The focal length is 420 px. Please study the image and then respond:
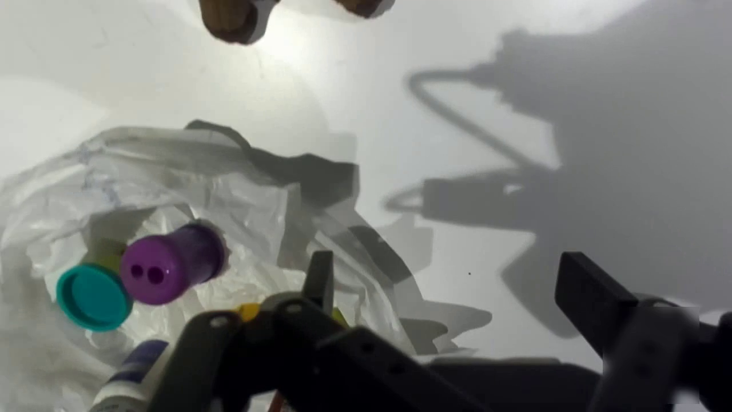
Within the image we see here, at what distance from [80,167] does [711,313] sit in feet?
1.442

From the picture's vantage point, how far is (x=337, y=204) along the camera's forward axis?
31.3 cm

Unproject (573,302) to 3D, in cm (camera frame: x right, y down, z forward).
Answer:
(7.3, 3.3, 14.8)

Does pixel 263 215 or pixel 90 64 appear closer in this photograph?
pixel 263 215

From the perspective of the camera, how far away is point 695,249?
303 mm

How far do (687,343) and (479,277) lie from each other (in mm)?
222

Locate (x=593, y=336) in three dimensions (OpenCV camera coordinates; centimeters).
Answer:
(7.3, 4.1, 13.5)

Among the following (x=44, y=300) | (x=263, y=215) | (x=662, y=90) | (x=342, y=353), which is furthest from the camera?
(x=44, y=300)

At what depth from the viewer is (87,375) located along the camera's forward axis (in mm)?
336

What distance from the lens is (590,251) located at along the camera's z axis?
310mm

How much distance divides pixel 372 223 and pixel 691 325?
0.221m

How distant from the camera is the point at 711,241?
0.300 metres

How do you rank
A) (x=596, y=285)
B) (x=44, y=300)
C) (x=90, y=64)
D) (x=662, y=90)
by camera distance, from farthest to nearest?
1. (x=44, y=300)
2. (x=90, y=64)
3. (x=662, y=90)
4. (x=596, y=285)

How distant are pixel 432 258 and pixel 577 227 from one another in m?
0.107

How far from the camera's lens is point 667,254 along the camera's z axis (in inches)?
12.04

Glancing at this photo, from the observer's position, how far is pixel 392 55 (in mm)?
275

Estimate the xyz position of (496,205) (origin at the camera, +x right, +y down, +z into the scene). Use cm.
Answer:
(9.3, -0.2, 30.3)

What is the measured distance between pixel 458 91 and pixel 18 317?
1.158 feet

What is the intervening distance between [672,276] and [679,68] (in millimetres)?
149

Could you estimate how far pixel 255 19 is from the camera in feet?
0.879

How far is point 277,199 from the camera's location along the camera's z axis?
0.714ft

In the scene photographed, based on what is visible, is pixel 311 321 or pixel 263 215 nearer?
pixel 311 321
